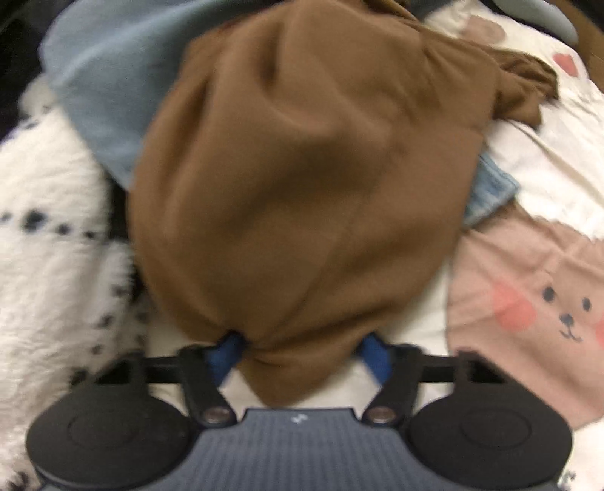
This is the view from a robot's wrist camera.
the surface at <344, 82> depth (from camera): 4.5 in.
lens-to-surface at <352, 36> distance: 4.5 in.
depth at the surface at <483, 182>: 7.0 in.
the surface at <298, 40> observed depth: 4.1 in.
